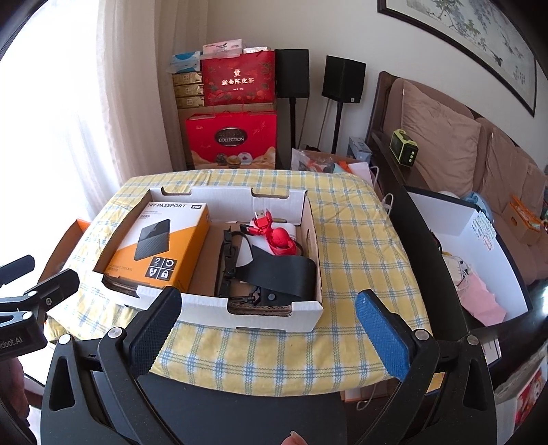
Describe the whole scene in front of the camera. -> A table with a yellow checked cloth stands in a bright room, holding an open white carton with an orange and white package and some red and black items inside. Behind it are red boxes and a pair of black speakers, with a curtain on the left and a brown sofa on the right. Black and blue gripper parts show along the lower edges of the view.
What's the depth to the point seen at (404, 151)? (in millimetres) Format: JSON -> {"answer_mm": 545}
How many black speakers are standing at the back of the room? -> Two speakers.
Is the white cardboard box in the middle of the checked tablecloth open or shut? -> It is open at the top.
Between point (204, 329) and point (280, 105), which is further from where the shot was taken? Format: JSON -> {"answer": "point (280, 105)"}
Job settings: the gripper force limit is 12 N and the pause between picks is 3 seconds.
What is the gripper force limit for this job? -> The gripper force limit is 12 N.
